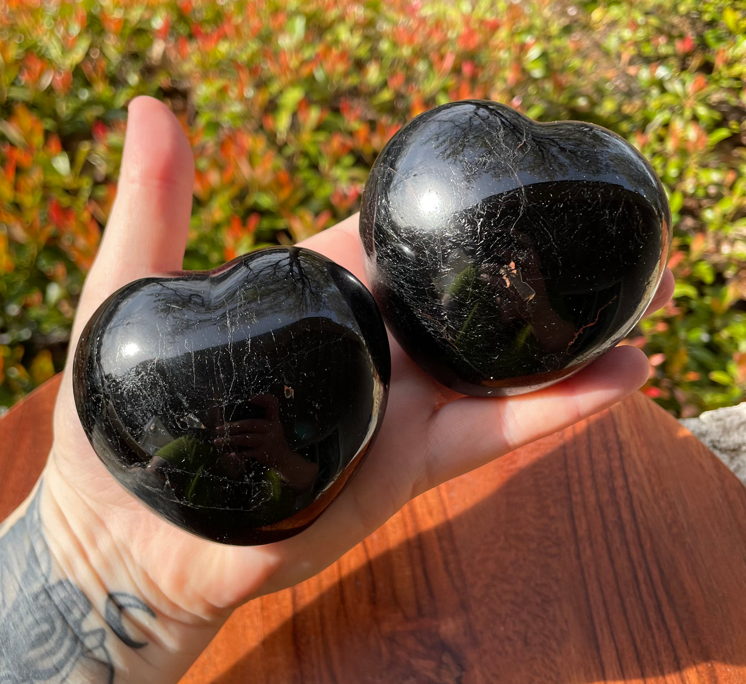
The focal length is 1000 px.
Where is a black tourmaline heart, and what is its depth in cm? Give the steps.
Position in the image: (235, 390)
Edges: (87, 433), (387, 350)
Size in pixels = sqrt((387 - 87)^2 + (433 - 350)^2) = 311 px
Physical size ≈ 7.9 cm
Distance = focal length * physical size / size in pixels = 1000 * 7.9 / 311 = 25.4 cm
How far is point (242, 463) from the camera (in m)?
0.25
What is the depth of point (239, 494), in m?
0.25
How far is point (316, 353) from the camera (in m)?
0.25
